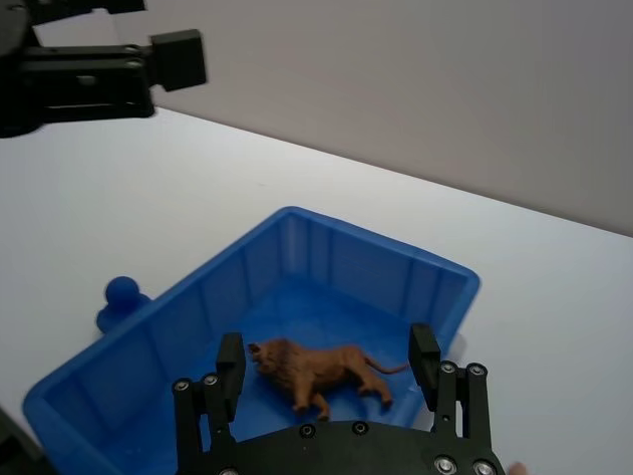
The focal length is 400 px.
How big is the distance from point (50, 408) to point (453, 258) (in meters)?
0.356

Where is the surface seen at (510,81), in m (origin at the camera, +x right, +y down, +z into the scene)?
(0.217, -0.175, 0.441)

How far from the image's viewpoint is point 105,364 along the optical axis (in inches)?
9.27

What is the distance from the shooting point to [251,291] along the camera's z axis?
0.337 m

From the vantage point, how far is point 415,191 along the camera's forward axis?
0.517 m

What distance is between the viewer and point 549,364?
1.020ft

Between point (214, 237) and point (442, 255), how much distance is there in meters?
0.250

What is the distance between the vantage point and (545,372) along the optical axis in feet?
1.001

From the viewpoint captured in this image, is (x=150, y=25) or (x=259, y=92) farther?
(x=150, y=25)

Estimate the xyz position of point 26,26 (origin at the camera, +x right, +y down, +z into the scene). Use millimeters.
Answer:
(-101, -73, 136)

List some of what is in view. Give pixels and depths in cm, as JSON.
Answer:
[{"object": "blue box", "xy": [348, 269], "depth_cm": 34.6}, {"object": "brown doll", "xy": [317, 372], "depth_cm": 26.8}]

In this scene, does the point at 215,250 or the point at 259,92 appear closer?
the point at 215,250

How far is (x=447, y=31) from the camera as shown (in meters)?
0.451

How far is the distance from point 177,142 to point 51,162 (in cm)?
17.8

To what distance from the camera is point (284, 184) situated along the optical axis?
534 mm

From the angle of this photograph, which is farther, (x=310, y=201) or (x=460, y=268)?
(x=310, y=201)

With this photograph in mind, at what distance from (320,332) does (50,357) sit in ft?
0.733

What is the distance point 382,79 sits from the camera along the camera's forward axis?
52.3 cm
